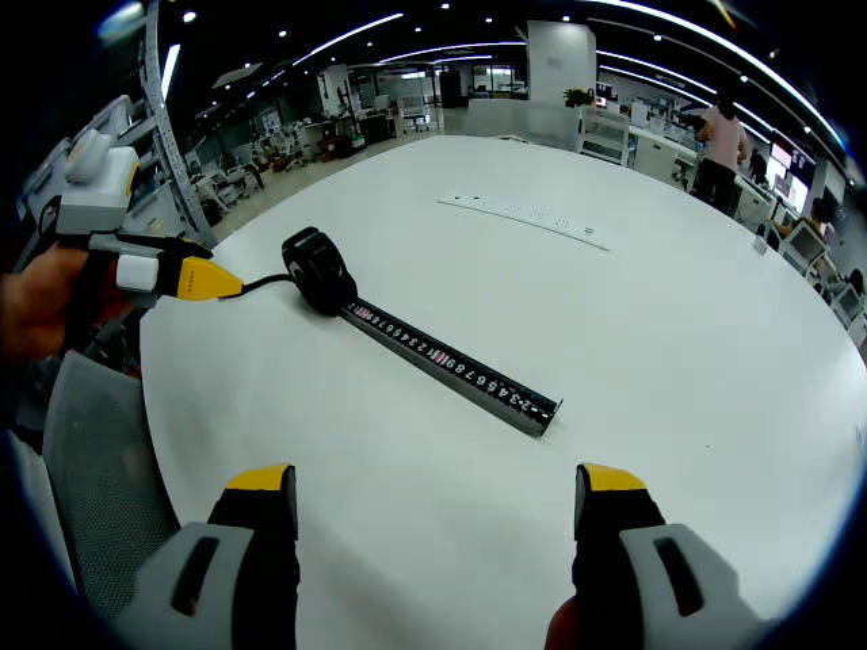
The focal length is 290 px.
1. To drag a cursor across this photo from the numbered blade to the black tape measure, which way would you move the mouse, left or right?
left
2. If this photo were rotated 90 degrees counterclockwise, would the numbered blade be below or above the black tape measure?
above
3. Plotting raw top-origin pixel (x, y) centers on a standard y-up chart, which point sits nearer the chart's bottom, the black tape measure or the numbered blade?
the black tape measure
